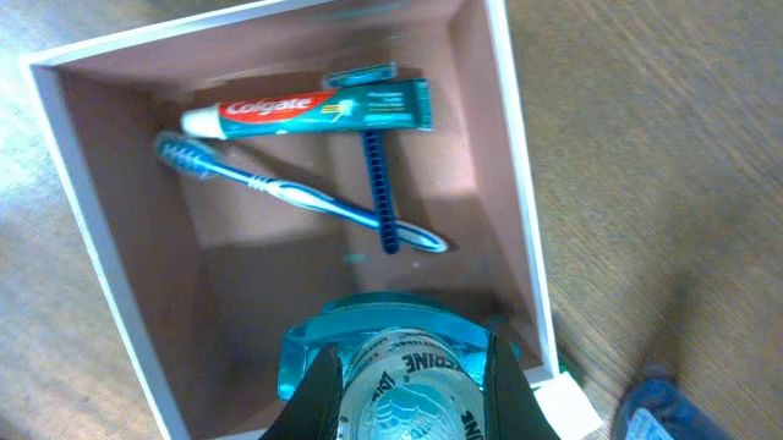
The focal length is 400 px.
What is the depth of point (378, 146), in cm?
24.6
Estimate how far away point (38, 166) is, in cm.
25.0
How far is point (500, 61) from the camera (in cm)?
17.0
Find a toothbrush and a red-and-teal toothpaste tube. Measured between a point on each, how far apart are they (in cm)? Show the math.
Toothbrush: at (184, 153), depth ≈ 23.4 cm
Red-and-teal toothpaste tube: at (382, 105), depth ≈ 22.2 cm
Gap in the image plane ≈ 12.0 cm
Depth gap = 23.4 - 22.2 = 1.2 cm
Total distance = sqrt(gap in the image plane^2 + depth gap^2) = sqrt(12.0^2 + 1.2^2) = 12.1 cm
